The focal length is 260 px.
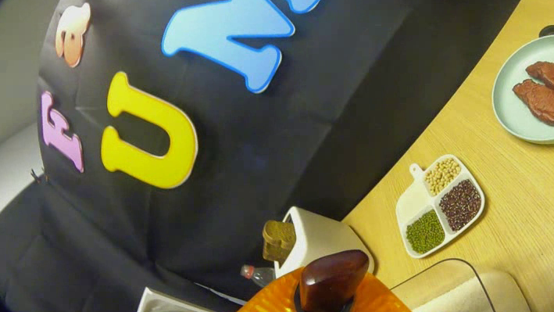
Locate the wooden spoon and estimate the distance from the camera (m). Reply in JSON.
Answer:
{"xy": [332, 277], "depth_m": 0.082}

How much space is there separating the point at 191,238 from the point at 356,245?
0.551 metres

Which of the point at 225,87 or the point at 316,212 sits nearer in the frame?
the point at 225,87

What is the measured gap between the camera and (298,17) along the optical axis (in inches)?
16.46

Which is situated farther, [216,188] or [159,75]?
[216,188]

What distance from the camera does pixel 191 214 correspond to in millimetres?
721

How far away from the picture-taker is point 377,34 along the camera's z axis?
1.316 feet

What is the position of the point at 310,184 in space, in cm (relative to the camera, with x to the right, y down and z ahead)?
(8.1, 7.8, 60.5)

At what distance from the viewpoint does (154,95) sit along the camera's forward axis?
1.832 ft

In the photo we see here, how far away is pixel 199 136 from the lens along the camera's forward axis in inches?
23.34

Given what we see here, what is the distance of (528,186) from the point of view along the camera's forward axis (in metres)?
0.192

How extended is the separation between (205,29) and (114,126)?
415mm

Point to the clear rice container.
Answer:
(471, 310)

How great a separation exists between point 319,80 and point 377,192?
323 mm

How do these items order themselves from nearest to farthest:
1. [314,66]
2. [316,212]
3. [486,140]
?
1. [486,140]
2. [314,66]
3. [316,212]

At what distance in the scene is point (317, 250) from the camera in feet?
1.268

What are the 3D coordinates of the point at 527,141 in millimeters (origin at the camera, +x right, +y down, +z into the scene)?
(339, -25, 215)

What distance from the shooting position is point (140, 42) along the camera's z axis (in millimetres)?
497

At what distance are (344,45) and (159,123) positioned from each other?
48.3cm
